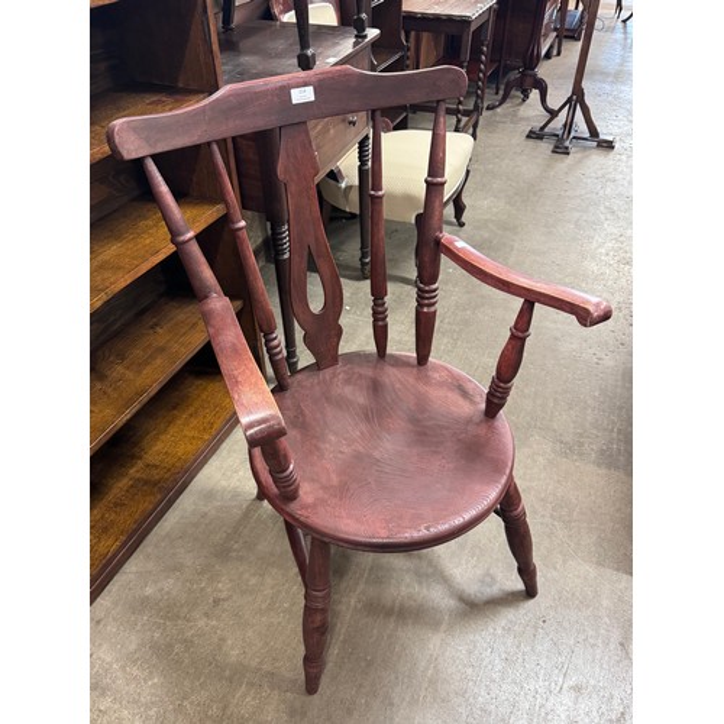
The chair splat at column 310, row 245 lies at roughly 1.39 m from the camera.
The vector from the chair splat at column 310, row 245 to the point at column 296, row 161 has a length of 0.12 m.
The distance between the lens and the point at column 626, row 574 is 1.59 m.
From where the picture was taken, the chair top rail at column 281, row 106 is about 1.29 m away.
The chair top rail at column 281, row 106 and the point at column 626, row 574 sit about 0.91 m from each other.
